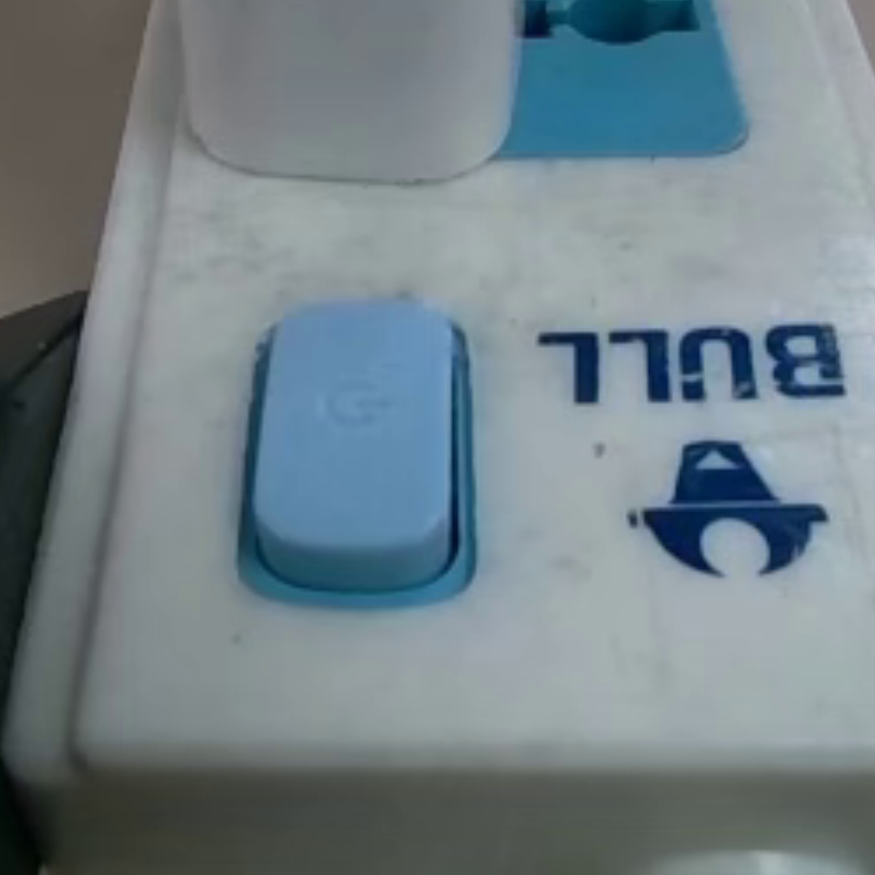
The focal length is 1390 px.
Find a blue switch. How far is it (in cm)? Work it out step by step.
Position in the image: (358, 449)
Edge pixels: (246, 451), (460, 451)
Size in the image = 460 - 246 = 214 px
Actual size: about 1.2 cm
Distance from the camera = focal length * actual size / size in the image = 1390 * 1.2 / 214 = 7.8 cm
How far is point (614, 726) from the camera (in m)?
0.070
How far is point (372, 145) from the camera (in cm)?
9.7
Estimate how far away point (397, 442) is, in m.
0.079
